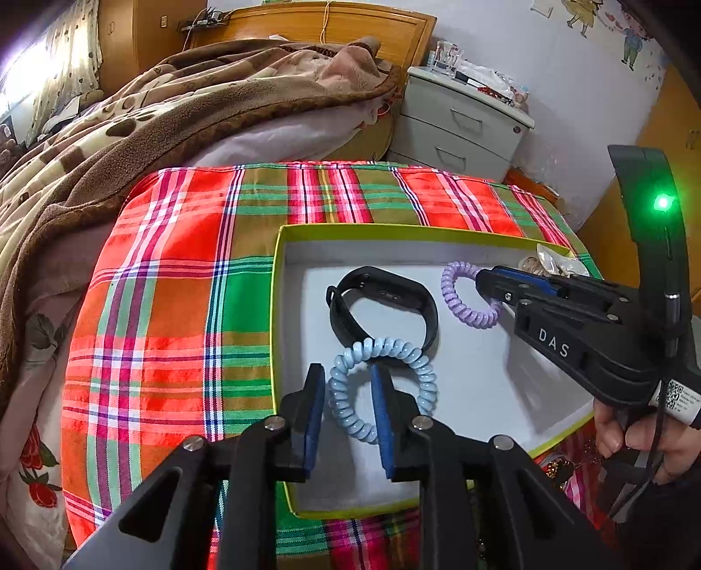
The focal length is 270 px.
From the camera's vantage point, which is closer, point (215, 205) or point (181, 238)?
point (181, 238)

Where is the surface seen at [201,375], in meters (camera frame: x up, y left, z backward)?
(-0.040, 0.078, -0.126)

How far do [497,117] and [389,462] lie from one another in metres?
0.861

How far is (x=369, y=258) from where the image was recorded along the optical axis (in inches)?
7.07

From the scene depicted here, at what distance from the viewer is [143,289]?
0.466ft

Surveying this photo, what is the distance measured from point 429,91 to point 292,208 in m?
0.706

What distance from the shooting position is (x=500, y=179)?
2.282 ft

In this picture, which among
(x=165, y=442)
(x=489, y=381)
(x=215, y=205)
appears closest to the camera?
(x=165, y=442)

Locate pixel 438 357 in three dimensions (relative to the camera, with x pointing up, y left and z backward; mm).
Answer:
(-33, -55, -152)

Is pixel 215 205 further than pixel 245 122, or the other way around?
pixel 245 122

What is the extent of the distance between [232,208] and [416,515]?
0.782 ft

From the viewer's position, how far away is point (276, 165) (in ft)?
0.774

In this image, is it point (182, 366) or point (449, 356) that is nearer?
point (182, 366)

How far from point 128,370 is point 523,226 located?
386mm

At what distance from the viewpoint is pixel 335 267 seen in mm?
177

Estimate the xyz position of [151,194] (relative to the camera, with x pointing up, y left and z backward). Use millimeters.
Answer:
(101, 184, -191)

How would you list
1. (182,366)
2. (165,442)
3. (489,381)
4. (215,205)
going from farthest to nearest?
(215,205) > (489,381) > (182,366) > (165,442)

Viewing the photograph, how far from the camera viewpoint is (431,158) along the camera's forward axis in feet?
2.441

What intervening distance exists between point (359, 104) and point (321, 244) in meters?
0.519

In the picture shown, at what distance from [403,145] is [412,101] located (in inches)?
6.11

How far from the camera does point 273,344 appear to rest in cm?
11.2

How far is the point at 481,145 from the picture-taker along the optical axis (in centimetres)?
63.9

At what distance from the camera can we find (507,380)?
0.492 ft
